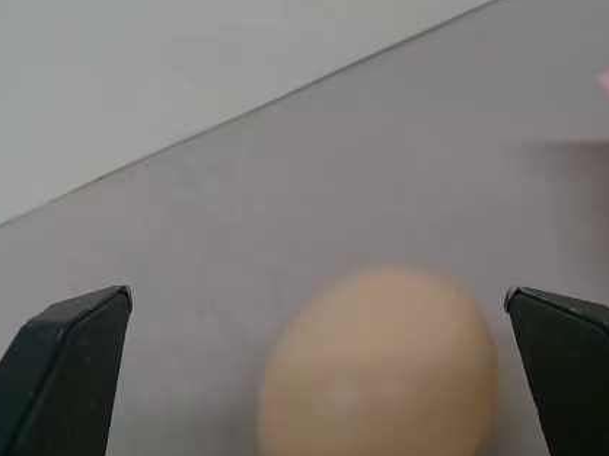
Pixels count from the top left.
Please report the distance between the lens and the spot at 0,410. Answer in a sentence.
Looking through the camera, the spot at 0,410 is about 6.0 cm away.
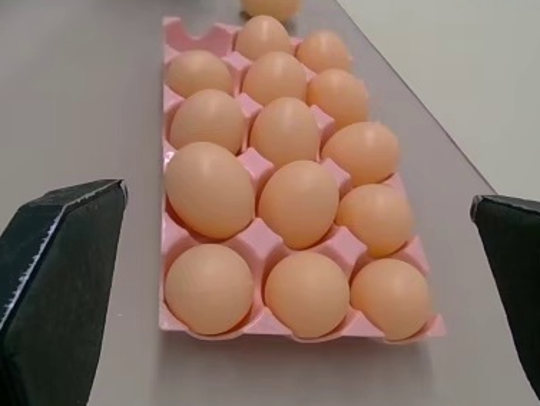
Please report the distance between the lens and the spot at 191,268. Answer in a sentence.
Looking through the camera, the spot at 191,268 is about 24.2 cm away.
